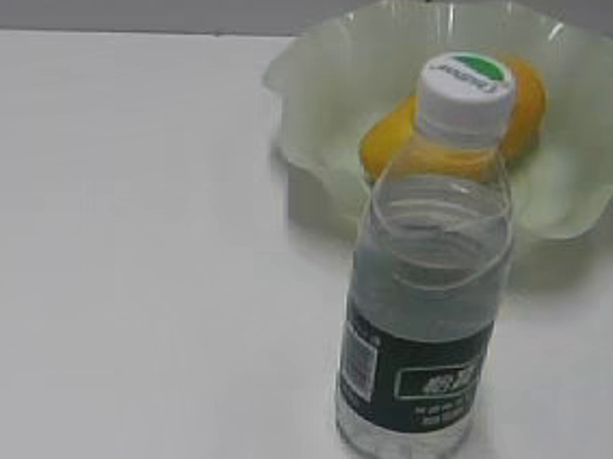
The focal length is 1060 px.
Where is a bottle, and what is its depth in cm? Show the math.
Position in the image: (434, 252)
Opposite edges: (359, 243), (505, 275)
Apparent size = √((505 - 359)² + (275 - 243)²) = 149 px
Actual size ≈ 5.4 cm
Distance from the camera = focal length × actual size / apparent size = 1060 × 5.4 / 149 = 38.4 cm
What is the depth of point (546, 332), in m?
0.51
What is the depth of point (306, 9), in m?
0.70
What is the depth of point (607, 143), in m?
0.57
